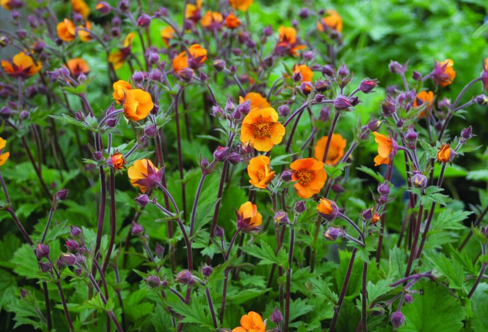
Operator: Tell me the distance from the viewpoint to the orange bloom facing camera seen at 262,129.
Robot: The camera is 61.4 cm from the orange bloom facing camera seen at 262,129.
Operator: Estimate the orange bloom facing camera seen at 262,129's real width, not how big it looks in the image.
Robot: Roughly 3.5 cm.
